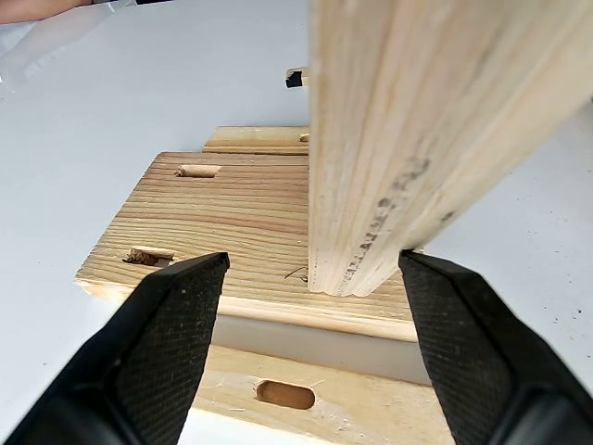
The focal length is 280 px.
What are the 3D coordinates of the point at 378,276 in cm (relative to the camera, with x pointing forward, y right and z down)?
(13.0, 3.5, 1.7)

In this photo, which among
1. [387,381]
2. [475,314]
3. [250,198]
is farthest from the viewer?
[250,198]

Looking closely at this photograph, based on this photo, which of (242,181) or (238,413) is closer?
(238,413)

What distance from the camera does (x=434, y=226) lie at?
0.084 metres

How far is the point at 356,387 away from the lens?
146mm

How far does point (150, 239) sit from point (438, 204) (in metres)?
0.184

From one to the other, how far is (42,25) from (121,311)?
0.983 metres

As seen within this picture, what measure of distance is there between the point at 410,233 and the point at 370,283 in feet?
0.187

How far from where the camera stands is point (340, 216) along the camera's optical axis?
8.4 centimetres

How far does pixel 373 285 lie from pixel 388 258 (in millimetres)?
41

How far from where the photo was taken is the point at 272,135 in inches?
10.22

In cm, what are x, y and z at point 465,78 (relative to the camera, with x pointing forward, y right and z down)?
(5.0, 2.9, -2.9)

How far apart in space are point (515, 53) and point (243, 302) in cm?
15.8

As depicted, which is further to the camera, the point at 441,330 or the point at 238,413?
the point at 238,413

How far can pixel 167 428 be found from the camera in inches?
2.44

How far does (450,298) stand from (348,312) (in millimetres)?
99

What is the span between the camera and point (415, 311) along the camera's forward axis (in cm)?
8.2

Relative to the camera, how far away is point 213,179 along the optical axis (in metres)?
0.223

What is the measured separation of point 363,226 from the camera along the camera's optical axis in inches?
3.38

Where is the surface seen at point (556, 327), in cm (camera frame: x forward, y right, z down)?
(16.8, 15.2, 5.3)

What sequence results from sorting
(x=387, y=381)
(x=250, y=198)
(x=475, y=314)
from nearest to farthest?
1. (x=475, y=314)
2. (x=387, y=381)
3. (x=250, y=198)

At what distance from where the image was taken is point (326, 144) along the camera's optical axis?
0.063m

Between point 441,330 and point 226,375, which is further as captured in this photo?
point 226,375
